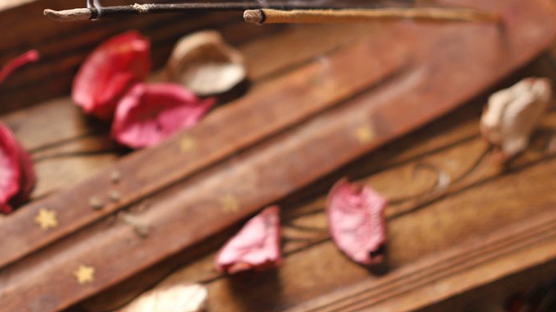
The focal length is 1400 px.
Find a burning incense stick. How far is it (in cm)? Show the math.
Position in the image: (368, 15)
Edges: (243, 15), (497, 15)
Span in pixels = 497 − 243 = 254 px
True span ≈ 7.2 cm
Depth = focal length × true span ÷ span in pixels = 1400 × 7.2 ÷ 254 = 39.7 cm
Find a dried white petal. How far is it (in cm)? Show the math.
Position in the image: (515, 114)
Edges: (493, 144), (542, 78)
Span in pixels = √((542 − 493)² + (144 − 78)²) = 82 px
True span ≈ 2.5 cm
Depth = focal length × true span ÷ span in pixels = 1400 × 2.5 ÷ 82 = 42.7 cm
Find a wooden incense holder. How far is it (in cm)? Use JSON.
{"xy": [205, 178], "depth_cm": 41.5}
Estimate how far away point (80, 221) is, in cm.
40.6
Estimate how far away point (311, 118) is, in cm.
42.7
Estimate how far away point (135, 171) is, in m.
0.41
